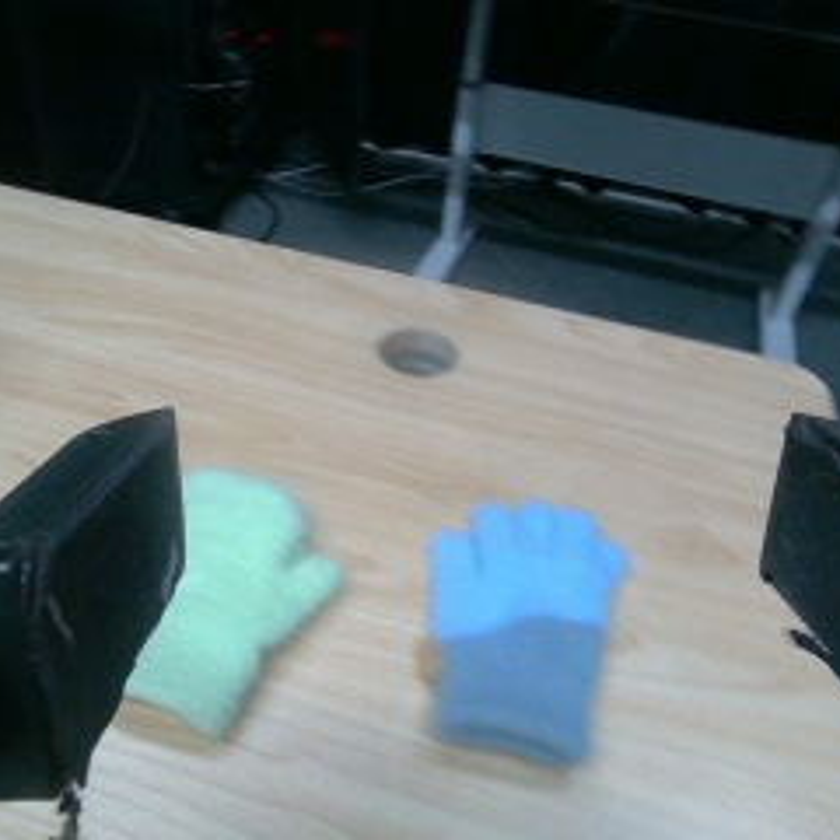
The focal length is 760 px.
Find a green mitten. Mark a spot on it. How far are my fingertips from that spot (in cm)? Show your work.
Where the fingertips would meet: pixel (457, 463), depth: about 11.2 cm
Green mitten: pixel (236, 593), depth: about 30.1 cm
Forward = object depth - fingertip depth = 30.1 - 11.2 = 18.9 cm
Right of the fingertips: about -7.3 cm
Down from the fingertips: about 6.2 cm
Straight-line distance = sqrt(forward^2 + right^2 + down^2) = sqrt(18.9^2 + (-7.3)^2 + 6.2^2) = 21.2 cm
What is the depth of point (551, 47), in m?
1.58
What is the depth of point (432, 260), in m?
1.72
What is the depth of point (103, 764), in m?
0.27
